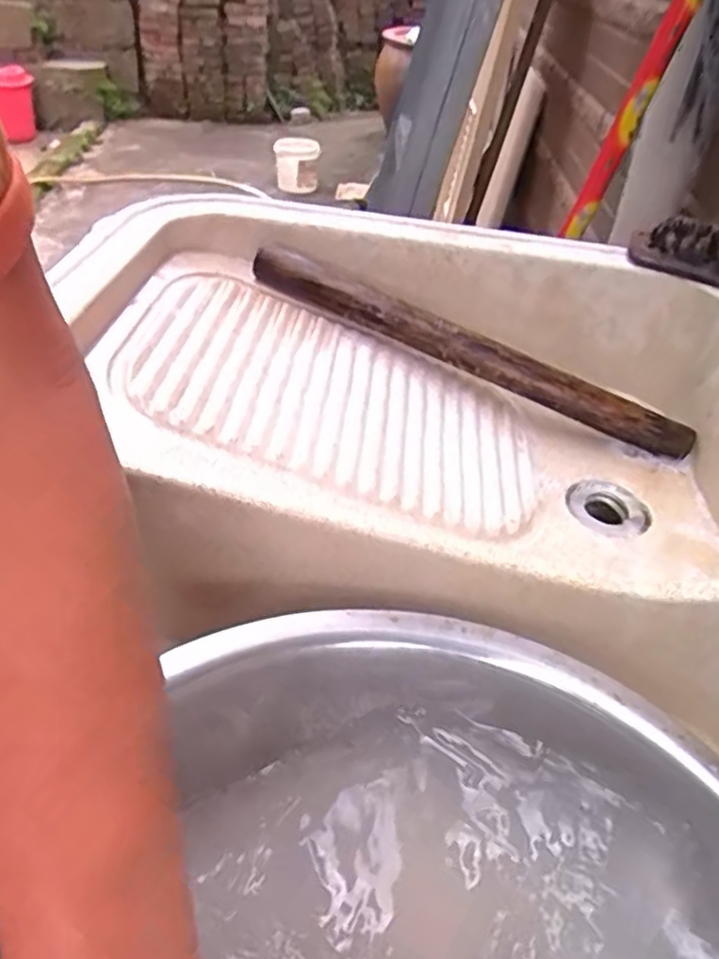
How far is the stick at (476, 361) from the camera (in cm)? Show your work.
Endpoints: (253, 257), (693, 448)
Real span: about 41.7 cm
Apparent span = sqrt((693 - 253)^2 + (448 - 257)^2) = 480 px
Focal length: about 680 px
Distance from the camera = focal length * real span / apparent span = 680 * 41.7 / 480 = 59.1 cm
